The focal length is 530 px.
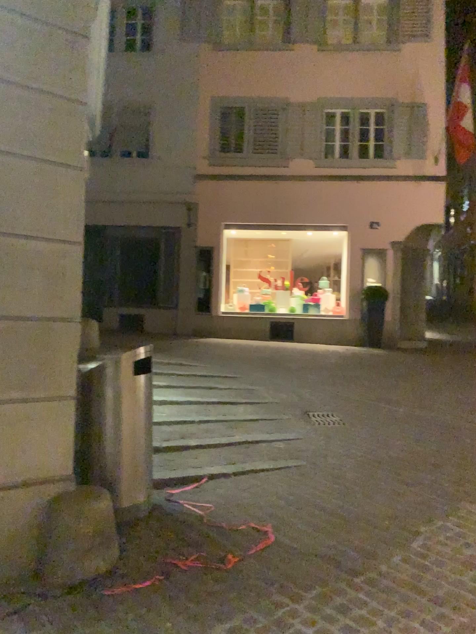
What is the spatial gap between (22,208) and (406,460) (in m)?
3.65

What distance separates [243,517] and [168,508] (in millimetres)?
546

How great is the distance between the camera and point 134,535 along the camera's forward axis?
133 inches

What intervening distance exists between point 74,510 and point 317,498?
5.77ft

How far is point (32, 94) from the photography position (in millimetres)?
3096

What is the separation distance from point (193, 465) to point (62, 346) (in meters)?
1.80

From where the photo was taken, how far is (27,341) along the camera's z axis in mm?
3076

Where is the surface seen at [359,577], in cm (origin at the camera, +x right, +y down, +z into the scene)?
(67, 146, 288)

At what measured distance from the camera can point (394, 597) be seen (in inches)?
107

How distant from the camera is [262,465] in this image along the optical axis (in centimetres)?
449

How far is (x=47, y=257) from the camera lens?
3139 millimetres

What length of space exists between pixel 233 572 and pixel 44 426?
1.38m

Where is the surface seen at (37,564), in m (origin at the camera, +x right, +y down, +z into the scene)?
(-1.13, 1.44, 2.98)

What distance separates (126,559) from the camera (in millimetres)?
3105

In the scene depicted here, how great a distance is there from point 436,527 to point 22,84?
3742 mm

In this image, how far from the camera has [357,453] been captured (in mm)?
4758

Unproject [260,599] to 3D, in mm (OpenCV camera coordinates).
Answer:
(119, 1478, 2695)

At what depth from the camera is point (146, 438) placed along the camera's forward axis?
12.2ft
